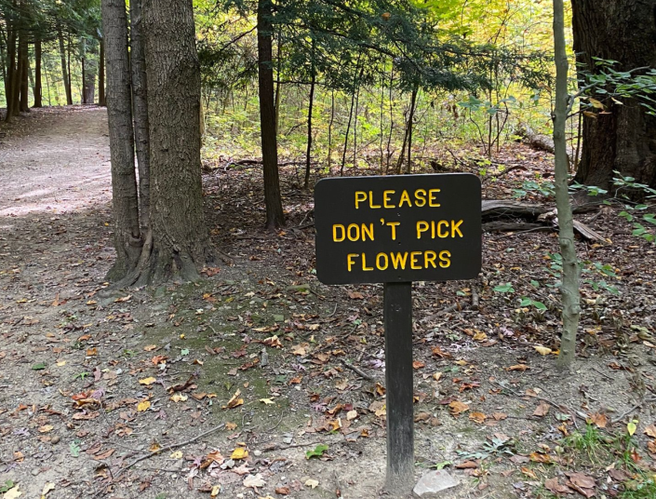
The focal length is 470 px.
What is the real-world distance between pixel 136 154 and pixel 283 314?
113 inches

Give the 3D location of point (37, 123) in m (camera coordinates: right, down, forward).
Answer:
(-12.84, -5.58, 20.84)

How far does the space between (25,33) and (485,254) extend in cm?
2047

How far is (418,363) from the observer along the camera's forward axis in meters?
3.88

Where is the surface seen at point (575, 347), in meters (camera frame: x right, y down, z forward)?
(1.97, 0.78, 3.75)

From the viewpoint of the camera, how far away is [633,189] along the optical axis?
253 inches

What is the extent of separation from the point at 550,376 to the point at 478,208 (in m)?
1.92

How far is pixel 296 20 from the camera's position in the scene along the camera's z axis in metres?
6.48

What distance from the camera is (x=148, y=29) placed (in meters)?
4.91

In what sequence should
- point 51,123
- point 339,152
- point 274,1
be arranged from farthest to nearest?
point 51,123, point 339,152, point 274,1

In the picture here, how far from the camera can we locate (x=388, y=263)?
2277 mm

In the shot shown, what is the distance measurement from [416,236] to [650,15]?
6.31m

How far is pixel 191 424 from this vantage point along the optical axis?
3322 mm

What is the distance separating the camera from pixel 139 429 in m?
3.32

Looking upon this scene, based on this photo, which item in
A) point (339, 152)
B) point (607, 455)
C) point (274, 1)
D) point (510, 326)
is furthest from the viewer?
point (339, 152)

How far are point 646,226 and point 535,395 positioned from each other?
12.2 ft

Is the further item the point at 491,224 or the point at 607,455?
the point at 491,224

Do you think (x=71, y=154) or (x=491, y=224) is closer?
(x=491, y=224)

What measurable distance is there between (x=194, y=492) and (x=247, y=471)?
319 millimetres

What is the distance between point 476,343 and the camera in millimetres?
4082

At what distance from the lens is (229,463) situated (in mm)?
2947

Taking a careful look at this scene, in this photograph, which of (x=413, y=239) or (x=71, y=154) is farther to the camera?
(x=71, y=154)

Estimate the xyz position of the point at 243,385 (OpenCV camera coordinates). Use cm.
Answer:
(-66, 107, 370)
